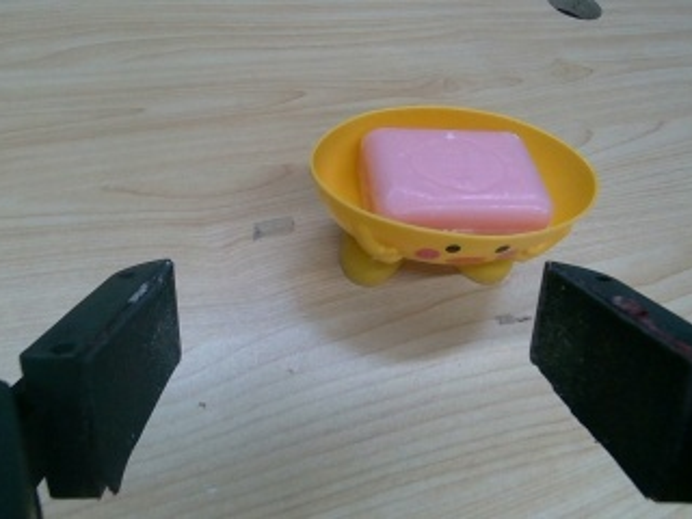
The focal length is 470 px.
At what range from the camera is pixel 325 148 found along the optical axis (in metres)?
0.21

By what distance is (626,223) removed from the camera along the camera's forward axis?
28.6cm

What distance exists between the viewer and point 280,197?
249 mm

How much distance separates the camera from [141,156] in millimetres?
247

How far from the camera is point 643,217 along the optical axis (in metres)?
0.29

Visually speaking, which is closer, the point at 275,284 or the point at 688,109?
the point at 275,284

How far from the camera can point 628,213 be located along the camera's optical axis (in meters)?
0.29

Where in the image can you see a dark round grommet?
[576, 7]

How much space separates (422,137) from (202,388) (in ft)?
0.47

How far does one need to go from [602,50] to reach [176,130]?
13.59 inches

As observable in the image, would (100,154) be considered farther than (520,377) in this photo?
Yes

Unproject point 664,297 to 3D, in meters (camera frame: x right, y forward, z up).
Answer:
(0.169, 0.261, -0.020)

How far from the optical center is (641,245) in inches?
10.94

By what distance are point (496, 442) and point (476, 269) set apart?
0.08m

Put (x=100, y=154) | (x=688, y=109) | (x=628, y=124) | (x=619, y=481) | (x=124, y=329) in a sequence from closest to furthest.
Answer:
(x=124, y=329) → (x=619, y=481) → (x=100, y=154) → (x=628, y=124) → (x=688, y=109)

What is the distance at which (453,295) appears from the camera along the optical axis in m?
0.23

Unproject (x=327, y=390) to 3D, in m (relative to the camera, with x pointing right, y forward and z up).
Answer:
(-0.008, 0.197, -0.055)

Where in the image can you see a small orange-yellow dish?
(340, 189)
